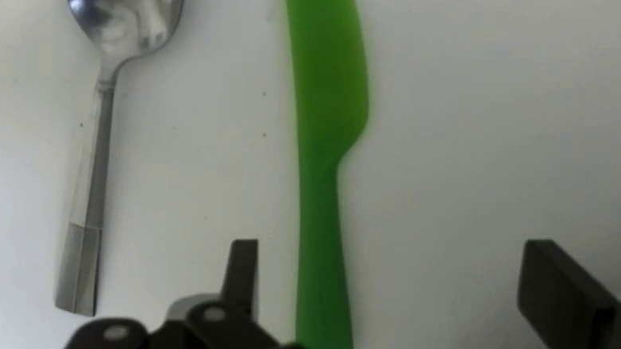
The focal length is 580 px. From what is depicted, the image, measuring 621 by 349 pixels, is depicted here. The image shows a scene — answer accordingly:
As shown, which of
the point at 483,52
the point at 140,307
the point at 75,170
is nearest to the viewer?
the point at 483,52

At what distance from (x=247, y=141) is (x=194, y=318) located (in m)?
0.086

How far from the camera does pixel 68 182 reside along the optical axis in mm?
200

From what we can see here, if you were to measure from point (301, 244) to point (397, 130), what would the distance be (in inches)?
2.10

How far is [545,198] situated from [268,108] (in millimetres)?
97

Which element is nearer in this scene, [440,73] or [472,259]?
[440,73]

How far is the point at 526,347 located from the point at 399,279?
0.059 metres

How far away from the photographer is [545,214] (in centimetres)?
20.0

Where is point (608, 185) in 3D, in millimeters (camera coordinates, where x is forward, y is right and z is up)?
(194, 97, -4)

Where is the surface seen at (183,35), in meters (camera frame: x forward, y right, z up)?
(0.177, -0.039, 0.042)

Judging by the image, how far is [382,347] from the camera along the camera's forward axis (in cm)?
22.8

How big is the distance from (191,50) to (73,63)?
0.125 feet

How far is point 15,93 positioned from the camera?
187 millimetres

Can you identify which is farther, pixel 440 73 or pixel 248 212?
pixel 248 212

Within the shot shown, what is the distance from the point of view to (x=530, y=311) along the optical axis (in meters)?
0.161

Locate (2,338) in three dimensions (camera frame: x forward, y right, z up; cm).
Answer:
(23.2, -12.7, -6.8)

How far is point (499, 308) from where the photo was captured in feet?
0.713

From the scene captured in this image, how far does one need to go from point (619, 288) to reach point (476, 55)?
0.103 metres

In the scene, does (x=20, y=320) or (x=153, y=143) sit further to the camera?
(x=20, y=320)

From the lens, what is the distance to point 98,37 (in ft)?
0.544

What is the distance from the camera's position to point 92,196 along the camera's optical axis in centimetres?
20.1

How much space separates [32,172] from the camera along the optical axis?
19.9cm

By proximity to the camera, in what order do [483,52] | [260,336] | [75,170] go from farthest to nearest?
[75,170]
[483,52]
[260,336]
